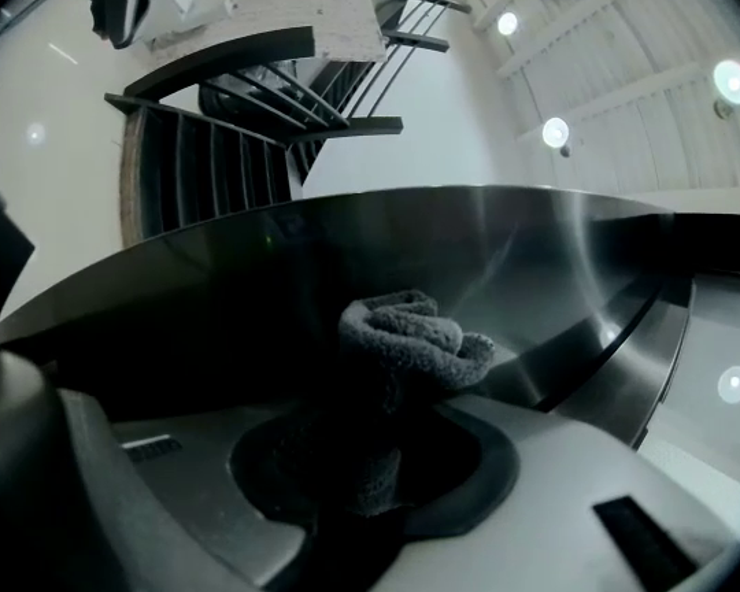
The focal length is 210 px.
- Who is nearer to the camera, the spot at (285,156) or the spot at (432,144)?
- Looks like the spot at (285,156).
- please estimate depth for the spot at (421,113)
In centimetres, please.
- 263 centimeters.
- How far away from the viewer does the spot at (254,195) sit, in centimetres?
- 161 centimeters from the camera.
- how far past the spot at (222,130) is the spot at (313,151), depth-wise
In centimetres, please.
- Close to 150 centimeters.
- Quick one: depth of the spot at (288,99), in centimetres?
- It's roughly 117 centimeters from the lens.
